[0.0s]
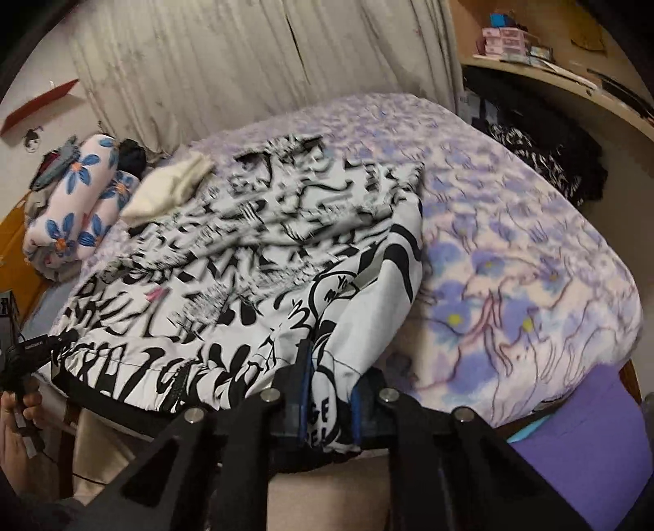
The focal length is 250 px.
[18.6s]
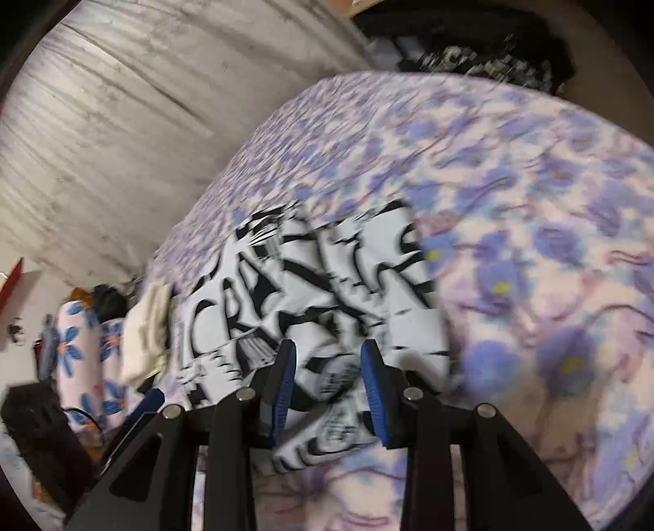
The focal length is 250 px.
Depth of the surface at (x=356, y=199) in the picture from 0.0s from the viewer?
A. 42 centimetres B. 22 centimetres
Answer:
A
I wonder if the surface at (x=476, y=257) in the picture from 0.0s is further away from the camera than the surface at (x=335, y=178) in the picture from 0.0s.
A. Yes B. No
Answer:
B
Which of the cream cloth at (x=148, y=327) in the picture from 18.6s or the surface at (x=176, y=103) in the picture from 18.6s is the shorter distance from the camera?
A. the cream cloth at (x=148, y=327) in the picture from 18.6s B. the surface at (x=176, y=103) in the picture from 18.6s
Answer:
A
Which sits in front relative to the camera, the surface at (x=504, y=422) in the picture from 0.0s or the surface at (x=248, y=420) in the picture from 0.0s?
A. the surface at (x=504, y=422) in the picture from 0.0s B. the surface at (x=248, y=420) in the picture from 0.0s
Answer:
B
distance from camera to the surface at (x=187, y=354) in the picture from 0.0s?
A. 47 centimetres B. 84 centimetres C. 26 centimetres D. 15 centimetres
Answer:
C
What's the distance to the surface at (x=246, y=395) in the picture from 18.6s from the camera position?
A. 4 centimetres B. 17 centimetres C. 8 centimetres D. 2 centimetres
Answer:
C
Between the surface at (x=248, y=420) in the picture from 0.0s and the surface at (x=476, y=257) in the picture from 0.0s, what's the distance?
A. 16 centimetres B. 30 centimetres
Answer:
B
